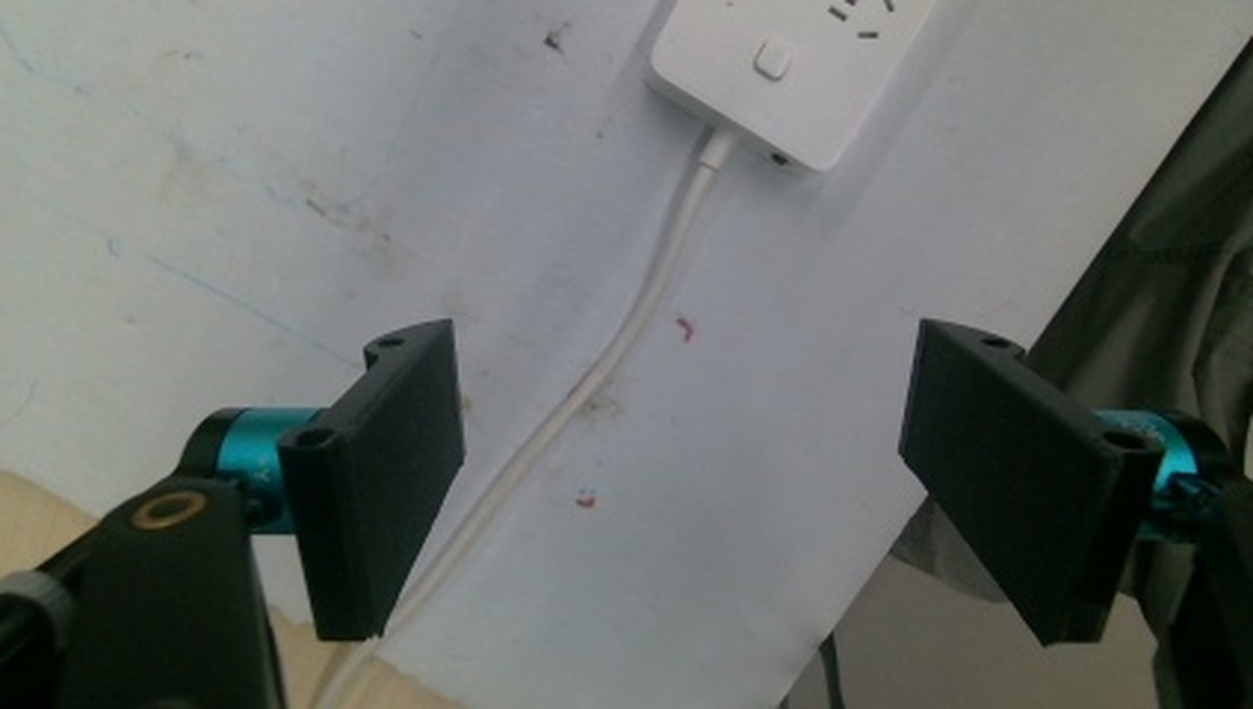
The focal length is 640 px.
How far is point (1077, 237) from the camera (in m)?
0.29
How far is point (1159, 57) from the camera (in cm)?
27.3
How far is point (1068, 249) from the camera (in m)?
0.29
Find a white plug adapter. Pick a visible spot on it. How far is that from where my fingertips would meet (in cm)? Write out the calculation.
Where the fingertips would meet: pixel (681, 397), depth ≈ 11.4 cm
White plug adapter: pixel (775, 66), depth ≈ 24.4 cm
Ahead = object depth − fingertip depth = 24.4 − 11.4 = 13.0 cm
Right of the fingertips ≈ 4.7 cm
Down from the fingertips ≈ -11.7 cm
Straight-line distance = √(ahead² + right² + down²) = √(13.0² + 4.7² + (-11.7)²) = 18.1 cm
